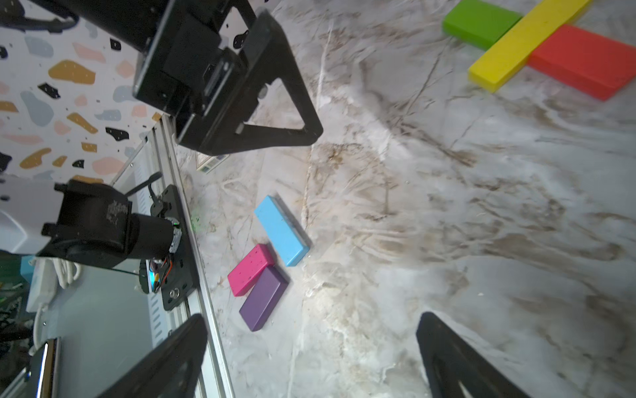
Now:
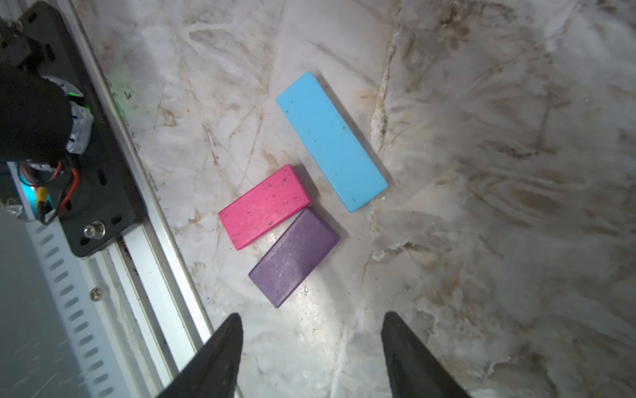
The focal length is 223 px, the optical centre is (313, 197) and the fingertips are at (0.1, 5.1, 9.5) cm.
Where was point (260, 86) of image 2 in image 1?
[252, 204]
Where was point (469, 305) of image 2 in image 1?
[363, 323]
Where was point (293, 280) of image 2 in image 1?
[261, 313]
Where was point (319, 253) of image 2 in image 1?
[273, 294]
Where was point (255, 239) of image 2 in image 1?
[243, 288]
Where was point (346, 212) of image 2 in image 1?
[288, 267]
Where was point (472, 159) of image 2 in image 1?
[352, 225]
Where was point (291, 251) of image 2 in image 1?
[260, 294]
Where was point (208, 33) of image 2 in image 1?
[231, 183]
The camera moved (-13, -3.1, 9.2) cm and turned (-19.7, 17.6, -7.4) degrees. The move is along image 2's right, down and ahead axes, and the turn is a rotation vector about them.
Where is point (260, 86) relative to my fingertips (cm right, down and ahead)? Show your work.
Same point in image 1: (252, 204)
Lens distortion: small
With the camera's turn undone = (252, 204) rotated by (19.7, -17.6, 7.4) degrees = (166, 104)
Parallax in x = 166 - 260 = -94 px
Pixels from centre = 166 - 313 = -147 px
Depth = (focal length * move right - pixels from centre * move ahead) / parallax = (223 * (-13) - (-147) * 9.2) / (-94) = (-2899 - (-1352.4)) / (-94) = -1546.6 / (-94) = 16.5 cm
Right of the camera: about -3.9 cm
Down from the camera: about -7.7 cm
Offset = (right, down, depth) - fingertips = (-3.9, -7.7, 16.5) - (0.1, 5.1, 9.5) = (-4.0, -12.8, 7.0) cm
Would closing now pinch that exact spot? no
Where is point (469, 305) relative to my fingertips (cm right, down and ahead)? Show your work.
Same point in image 1: (363, 323)
Lens distortion: small
With the camera's turn undone = (363, 323) rotated by (19.7, -17.6, 7.4) degrees = (282, 235)
Parallax in x = 282 - 469 = -187 px
Pixels from centre = 282 - 313 = -31 px
Depth = (focal length * move right - pixels from centre * move ahead) / parallax = (223 * (-13) - (-31) * 9.2) / (-187) = (-2899 - (-285.2)) / (-187) = -2613.8 / (-187) = 14.0 cm
Right of the camera: about 9.8 cm
Down from the camera: about 6.3 cm
Offset = (right, down, depth) - fingertips = (9.8, 6.3, 14.0) - (0.1, 5.1, 9.5) = (9.7, 1.2, 4.5) cm
Would closing now pinch that exact spot? no
